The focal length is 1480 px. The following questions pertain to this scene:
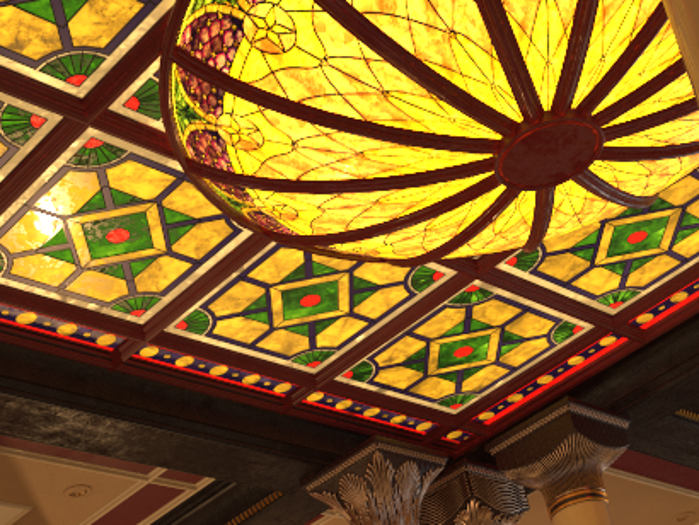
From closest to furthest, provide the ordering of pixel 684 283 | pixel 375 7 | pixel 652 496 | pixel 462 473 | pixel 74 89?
pixel 375 7
pixel 74 89
pixel 684 283
pixel 462 473
pixel 652 496

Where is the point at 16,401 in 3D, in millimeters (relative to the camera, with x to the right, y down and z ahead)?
(-1692, 697, 7579)

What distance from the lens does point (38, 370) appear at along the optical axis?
768 centimetres

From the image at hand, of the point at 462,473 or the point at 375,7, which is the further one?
the point at 462,473

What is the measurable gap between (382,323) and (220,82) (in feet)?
8.51

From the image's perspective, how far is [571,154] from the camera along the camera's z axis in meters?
6.26

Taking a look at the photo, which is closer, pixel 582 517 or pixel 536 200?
pixel 536 200

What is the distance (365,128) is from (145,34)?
92 centimetres

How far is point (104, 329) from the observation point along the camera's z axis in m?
7.65

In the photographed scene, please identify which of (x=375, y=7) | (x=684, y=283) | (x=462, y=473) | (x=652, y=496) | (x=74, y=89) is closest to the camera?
(x=375, y=7)

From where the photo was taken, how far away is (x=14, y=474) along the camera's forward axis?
890 centimetres

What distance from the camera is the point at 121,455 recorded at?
27.3ft

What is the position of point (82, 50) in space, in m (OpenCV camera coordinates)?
(-1.05, -0.79, 6.07)

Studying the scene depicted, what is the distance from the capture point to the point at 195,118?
6295 mm

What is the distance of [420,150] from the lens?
20.3 ft

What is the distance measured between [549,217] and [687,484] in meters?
5.29

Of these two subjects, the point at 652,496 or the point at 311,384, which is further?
the point at 652,496

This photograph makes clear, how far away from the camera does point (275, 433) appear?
8.77 metres

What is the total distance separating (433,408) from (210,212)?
2746 millimetres

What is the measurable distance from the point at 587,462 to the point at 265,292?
97.2 inches

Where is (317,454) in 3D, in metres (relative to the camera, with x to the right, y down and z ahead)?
(-0.18, 1.15, 8.99)

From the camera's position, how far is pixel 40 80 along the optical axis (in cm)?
616

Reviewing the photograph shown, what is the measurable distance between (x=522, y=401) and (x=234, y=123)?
12.9 ft
